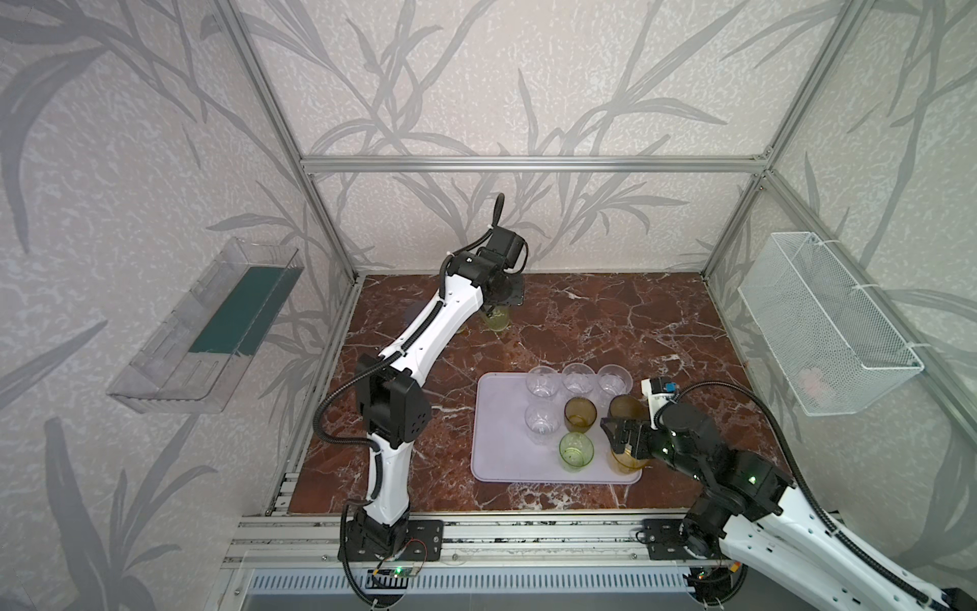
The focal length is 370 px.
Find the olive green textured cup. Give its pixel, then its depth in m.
(579, 415), 0.906 m
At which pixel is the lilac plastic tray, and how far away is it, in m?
(516, 434), 0.893 m
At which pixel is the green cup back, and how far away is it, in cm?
(575, 448), 86.5 cm
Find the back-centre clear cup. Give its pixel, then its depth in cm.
(578, 379), 93.6 cm
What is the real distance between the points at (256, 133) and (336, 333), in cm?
55.6
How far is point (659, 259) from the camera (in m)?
1.261
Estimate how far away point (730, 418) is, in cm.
92.5
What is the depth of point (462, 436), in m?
0.893
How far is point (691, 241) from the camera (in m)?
1.198
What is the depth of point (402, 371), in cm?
50.6
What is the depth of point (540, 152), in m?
0.972
